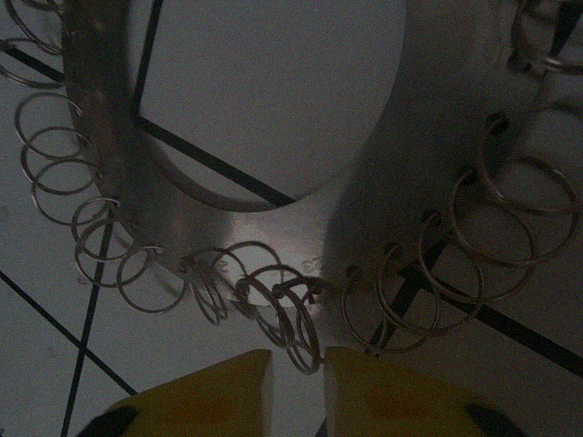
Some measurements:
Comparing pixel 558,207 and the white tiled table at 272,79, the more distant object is the white tiled table at 272,79.
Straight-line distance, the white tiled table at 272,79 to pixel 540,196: 6.8 cm.
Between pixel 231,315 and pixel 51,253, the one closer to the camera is pixel 231,315.
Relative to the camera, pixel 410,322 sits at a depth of 9.3 cm.
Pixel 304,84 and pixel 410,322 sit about 6.5 cm from each other.
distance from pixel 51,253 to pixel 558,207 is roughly 17.3 cm
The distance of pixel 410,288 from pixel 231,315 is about 5.6 cm.
